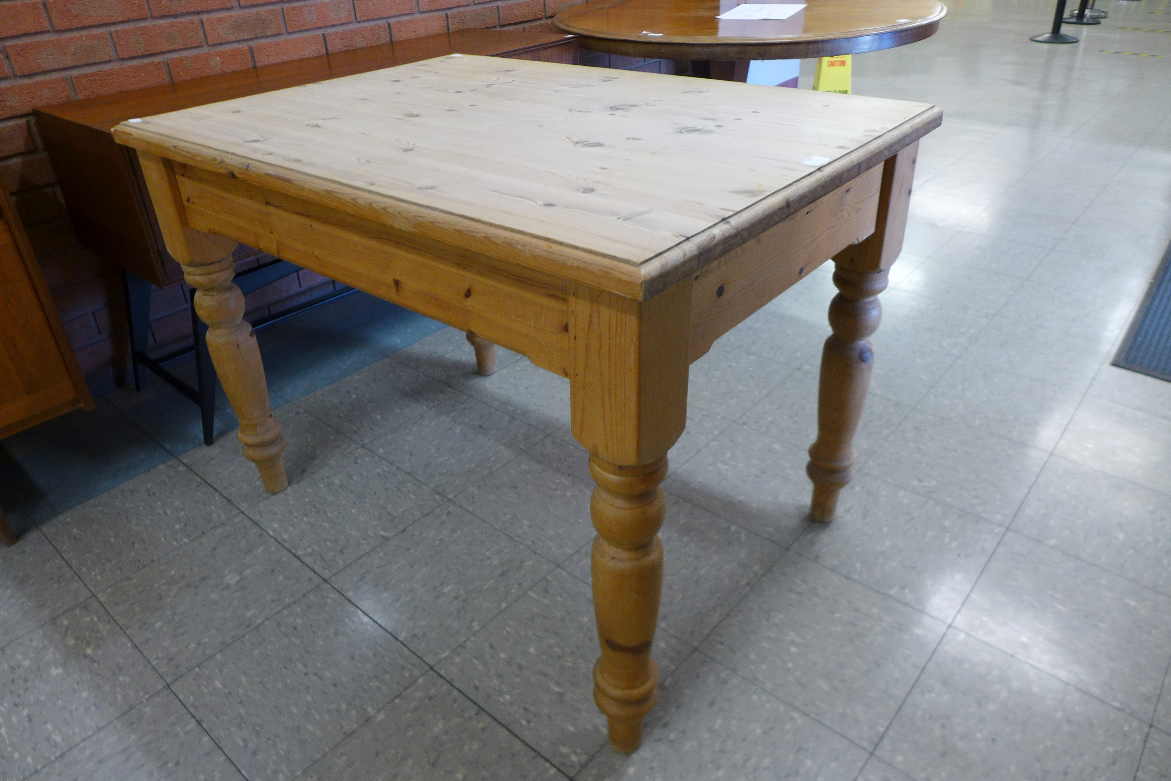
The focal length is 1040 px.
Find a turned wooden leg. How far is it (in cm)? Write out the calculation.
Location: (628, 475)
Edge pixels: (628, 753), (631, 300)
Size in the image = sqrt((631 - 628)^2 + (753 - 300)^2) = 453 px
Real size: about 61.0 cm
Depth = focal length * real size / size in the image = 1040 * 61.0 / 453 = 140.0 cm
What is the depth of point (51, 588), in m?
2.12
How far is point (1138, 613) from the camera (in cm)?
194.5
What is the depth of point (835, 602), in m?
2.00
